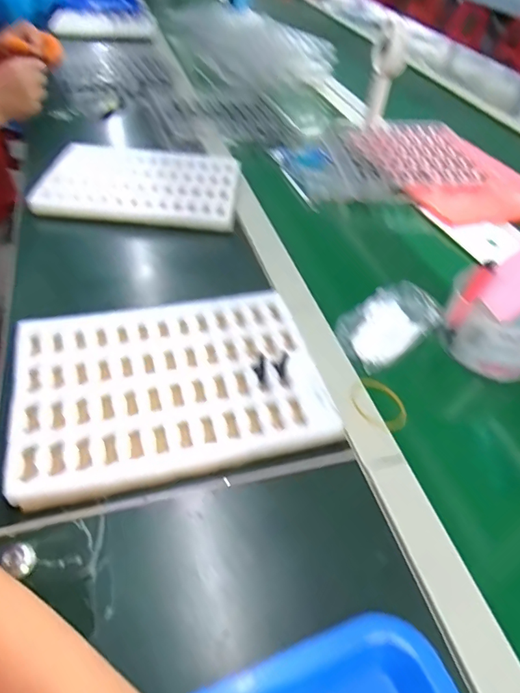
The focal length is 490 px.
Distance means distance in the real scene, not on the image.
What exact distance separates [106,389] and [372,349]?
280 mm

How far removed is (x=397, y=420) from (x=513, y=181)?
0.580 m

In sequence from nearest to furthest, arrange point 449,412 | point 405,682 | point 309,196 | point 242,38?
1. point 405,682
2. point 449,412
3. point 309,196
4. point 242,38

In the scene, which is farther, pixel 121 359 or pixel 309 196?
pixel 309 196

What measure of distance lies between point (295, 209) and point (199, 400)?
0.588 m

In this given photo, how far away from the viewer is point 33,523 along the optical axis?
368mm

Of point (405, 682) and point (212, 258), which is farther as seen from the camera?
point (212, 258)

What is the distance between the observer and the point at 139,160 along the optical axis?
0.767 metres

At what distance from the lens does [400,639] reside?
1.006ft

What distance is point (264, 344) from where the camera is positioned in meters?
0.489

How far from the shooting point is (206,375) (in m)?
0.464

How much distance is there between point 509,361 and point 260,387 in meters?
0.266

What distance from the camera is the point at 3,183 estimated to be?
891mm

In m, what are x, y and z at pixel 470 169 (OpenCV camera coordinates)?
(0.356, -0.300, 0.820)

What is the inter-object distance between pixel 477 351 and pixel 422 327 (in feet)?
0.206

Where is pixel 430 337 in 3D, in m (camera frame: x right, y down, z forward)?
(0.193, -0.010, 0.552)

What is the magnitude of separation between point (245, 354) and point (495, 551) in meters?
0.662

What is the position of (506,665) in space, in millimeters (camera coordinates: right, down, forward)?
(164, 213, 331)

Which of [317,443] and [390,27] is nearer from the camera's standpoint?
[317,443]

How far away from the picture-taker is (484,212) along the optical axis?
30.27 inches

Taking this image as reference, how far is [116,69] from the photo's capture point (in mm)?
1059

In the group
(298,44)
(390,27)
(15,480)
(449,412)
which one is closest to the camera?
(15,480)

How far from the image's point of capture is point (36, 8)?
55.24 inches
